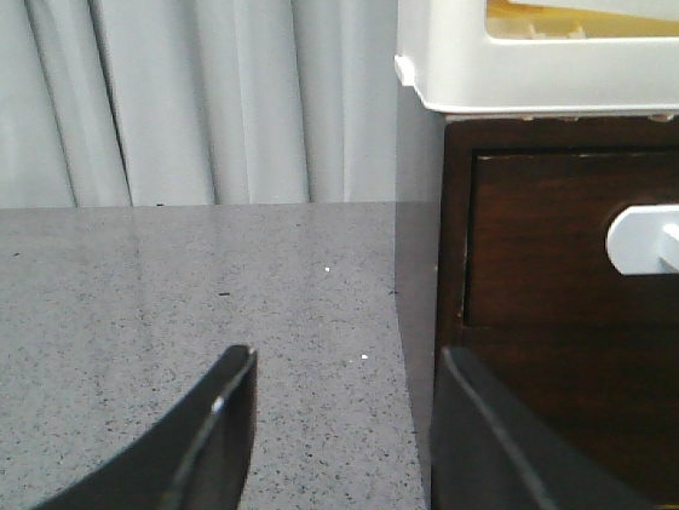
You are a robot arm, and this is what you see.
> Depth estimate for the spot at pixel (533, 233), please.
24.6 cm.
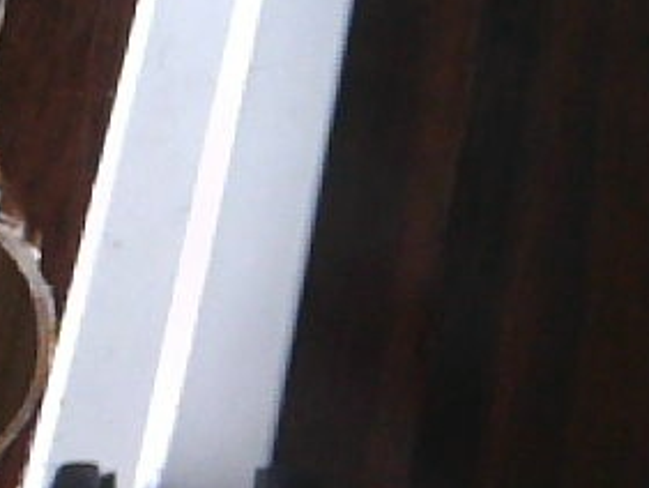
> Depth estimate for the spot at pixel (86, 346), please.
11.4 cm.
